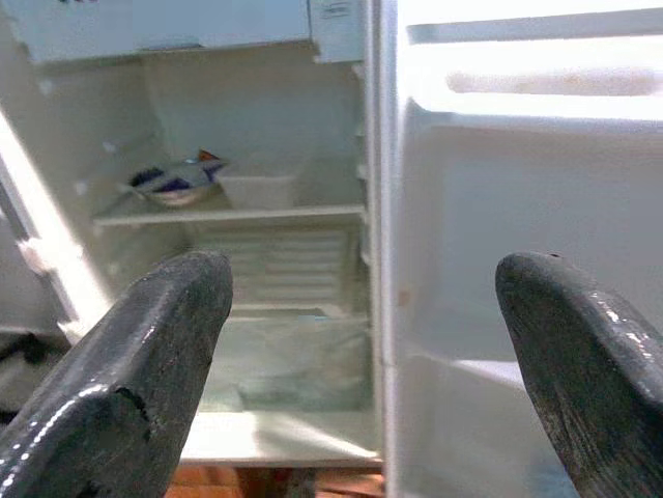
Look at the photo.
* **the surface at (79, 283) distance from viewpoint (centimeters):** 55.0
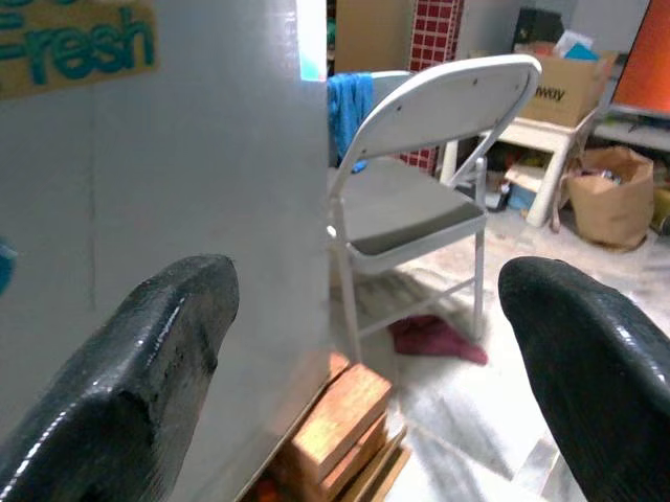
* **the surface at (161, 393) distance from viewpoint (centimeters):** 6.3
